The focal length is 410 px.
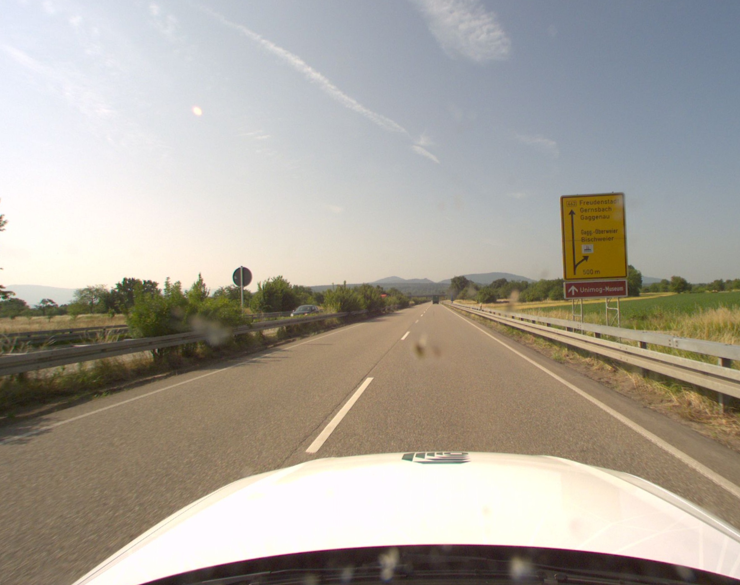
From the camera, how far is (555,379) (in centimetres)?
727

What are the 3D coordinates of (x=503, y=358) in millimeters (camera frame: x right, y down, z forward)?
(3541, 1710, 10188)

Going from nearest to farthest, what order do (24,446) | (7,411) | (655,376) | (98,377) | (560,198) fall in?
(24,446) → (655,376) → (7,411) → (98,377) → (560,198)

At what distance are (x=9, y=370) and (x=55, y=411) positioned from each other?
101 centimetres

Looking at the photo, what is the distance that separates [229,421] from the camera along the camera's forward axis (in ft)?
18.3

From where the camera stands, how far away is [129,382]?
963 centimetres

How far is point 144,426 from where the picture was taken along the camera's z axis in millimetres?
5603

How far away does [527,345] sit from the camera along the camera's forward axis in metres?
13.7

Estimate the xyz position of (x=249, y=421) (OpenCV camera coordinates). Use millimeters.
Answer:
(-1499, 1644, 5505)

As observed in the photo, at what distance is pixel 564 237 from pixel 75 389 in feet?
48.0

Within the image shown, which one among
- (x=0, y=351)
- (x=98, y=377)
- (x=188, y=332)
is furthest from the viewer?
(x=188, y=332)

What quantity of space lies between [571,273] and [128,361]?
14.0 m

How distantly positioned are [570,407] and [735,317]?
47.5 feet

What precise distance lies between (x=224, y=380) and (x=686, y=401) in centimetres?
800

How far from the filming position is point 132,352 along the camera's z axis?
32.9 feet

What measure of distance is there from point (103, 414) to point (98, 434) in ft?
3.77

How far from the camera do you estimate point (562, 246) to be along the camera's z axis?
1410cm

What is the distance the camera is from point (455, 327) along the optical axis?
75.9ft

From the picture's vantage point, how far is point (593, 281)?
14.2 metres

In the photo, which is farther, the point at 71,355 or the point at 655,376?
the point at 71,355

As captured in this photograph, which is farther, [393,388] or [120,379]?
[120,379]

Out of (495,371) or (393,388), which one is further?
(495,371)

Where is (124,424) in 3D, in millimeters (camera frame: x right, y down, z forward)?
(-3090, 1678, 5755)
